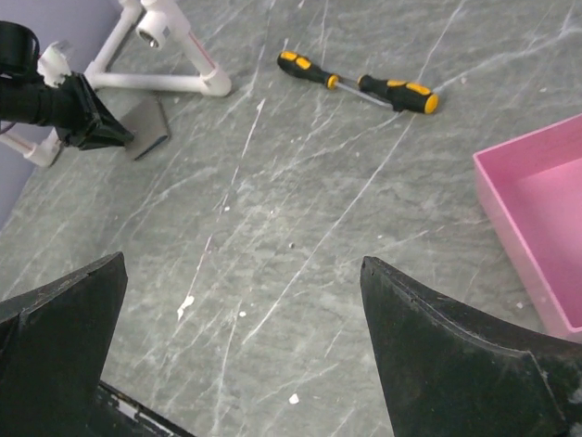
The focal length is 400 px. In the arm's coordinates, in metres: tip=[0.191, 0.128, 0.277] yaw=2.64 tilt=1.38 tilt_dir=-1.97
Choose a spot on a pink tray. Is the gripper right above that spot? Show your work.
Pink tray: pixel (559, 177)
Spot straight below the gripper: (397, 357)
Error right in the image: about 0.165 m
Error up in the image: about 0.143 m
Image right, in the arm's axes = (cos(yaw), sin(yaw)) = (cos(2.64), sin(2.64)) = (-0.877, 0.481)
Image up, in the arm's axes = (-sin(yaw), cos(yaw)) = (-0.481, -0.877)
Move = error right * image right + error up * image up = 0.165 * (-0.877, 0.481) + 0.143 * (-0.481, -0.877) = (-0.213, -0.046) m
New position = tip + move = (0.191, 0.128) + (-0.213, -0.046) = (-0.022, 0.082) m
Distance to move = sqrt((-0.213)^2 + (-0.046)^2) = 0.218 m
Lined up (within 0.02 m)? 0.218 >= 0.02, so no
